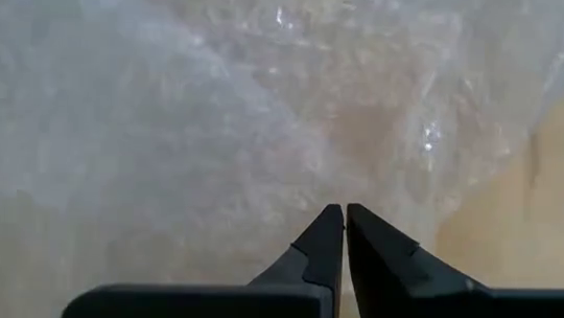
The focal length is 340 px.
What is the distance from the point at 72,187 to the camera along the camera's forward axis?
130 millimetres

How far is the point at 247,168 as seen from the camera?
0.454 feet

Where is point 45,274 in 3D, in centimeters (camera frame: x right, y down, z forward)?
(-8.2, 4.0, 12.1)

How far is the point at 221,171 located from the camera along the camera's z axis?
13.7cm

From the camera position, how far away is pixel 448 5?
6.88 inches

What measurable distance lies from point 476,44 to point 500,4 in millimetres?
34

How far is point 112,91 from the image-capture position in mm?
142

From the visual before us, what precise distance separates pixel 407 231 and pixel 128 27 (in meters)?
0.15

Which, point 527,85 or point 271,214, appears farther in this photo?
point 527,85

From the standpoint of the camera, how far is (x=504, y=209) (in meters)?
0.14

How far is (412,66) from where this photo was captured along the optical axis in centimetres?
16.1

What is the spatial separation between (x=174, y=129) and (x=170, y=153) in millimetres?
10

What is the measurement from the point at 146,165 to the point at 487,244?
146 millimetres

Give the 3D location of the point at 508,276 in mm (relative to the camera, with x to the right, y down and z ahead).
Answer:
(97, 50, 137)

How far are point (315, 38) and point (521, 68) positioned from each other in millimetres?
111

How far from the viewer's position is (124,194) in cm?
13.1

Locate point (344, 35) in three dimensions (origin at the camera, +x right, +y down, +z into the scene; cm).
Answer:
(3.0, -5.9, 16.1)

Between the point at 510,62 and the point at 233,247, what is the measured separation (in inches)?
6.55

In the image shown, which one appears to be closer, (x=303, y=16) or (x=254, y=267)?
(x=254, y=267)

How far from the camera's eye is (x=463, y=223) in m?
0.14
